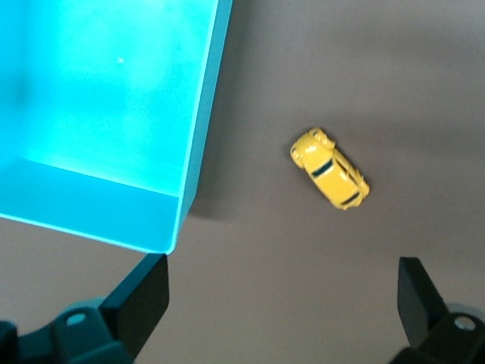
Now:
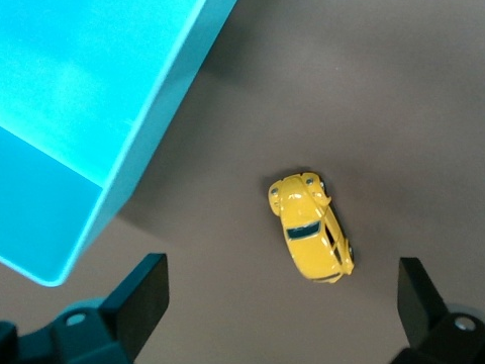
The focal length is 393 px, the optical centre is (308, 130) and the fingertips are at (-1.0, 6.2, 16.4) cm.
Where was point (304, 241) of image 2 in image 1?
[325, 176]
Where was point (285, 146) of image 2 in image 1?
[291, 117]
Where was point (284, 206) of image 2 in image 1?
[304, 159]
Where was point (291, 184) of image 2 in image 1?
[303, 141]
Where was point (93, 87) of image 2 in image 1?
[150, 123]
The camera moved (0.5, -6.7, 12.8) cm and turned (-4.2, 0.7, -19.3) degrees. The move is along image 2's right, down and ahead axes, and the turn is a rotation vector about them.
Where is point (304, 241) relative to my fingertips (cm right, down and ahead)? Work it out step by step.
Match in image 1: (325, 176)
Lens distortion: small
Corrected for the turn = (325, 176) rotated by (4.2, -0.7, 19.3) degrees = (309, 150)
Disparity in y = 150 - 241 = -91 px
Pixels from centre = 150 - 130 = 20 px
Depth = (focal length * move down - pixels from centre * move ahead) / disparity = (393 * (-6.7) - 20 * 12.8) / (-91) = (-2633.1 - 256) / (-91) = -2889.1 / (-91) = 31.7 cm
Right of the camera = (x - centre x) * depth / focal length = (304 - 308) * 31.7 / 393 = -0.3 cm
Down from the camera = (y - centre y) * depth / focal length = (241 - 130) * 31.7 / 393 = 9.0 cm
Offset = (right, down, depth) - fingertips = (-0.3, 9.0, 31.7) - (-1.0, 6.2, 16.4) = (0.7, 2.8, 15.3) cm
Between the fingers? no
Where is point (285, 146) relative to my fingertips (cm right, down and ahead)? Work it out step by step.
Match in image 1: (291, 117)
Lens distortion: small
Corrected for the turn = (291, 117) rotated by (4.2, -0.7, 19.3) degrees = (296, 83)
Disparity in y = 83 - 146 = -63 px
Pixels from centre = 83 - 130 = -47 px
Depth = (focal length * move down - pixels from centre * move ahead) / disparity = (393 * (-6.7) - (-47) * 12.8) / (-63) = (-2633.1 - (-601.6)) / (-63) = -2031.5 / (-63) = 32.2 cm
Right of the camera = (x - centre x) * depth / focal length = (285 - 308) * 32.2 / 393 = -1.9 cm
Down from the camera = (y - centre y) * depth / focal length = (146 - 130) * 32.2 / 393 = 1.3 cm
Offset = (right, down, depth) - fingertips = (-1.9, 1.3, 32.2) - (-1.0, 6.2, 16.4) = (-0.9, -4.9, 15.8) cm
Between the fingers? no
